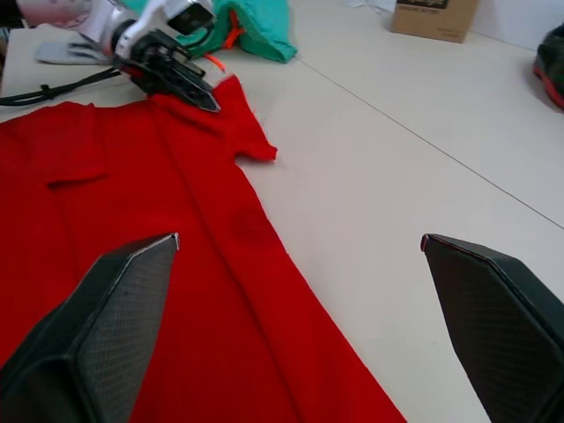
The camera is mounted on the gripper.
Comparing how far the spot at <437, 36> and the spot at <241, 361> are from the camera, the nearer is the spot at <241, 361>.
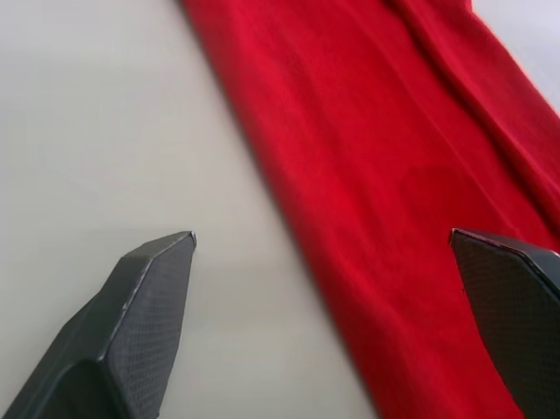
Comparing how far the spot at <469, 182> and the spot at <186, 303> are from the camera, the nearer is the spot at <186, 303>.
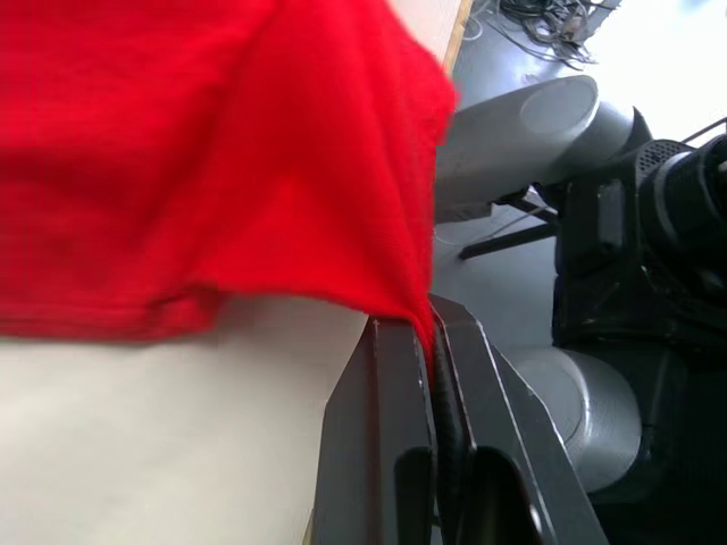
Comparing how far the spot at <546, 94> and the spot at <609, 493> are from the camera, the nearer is the spot at <609, 493>.
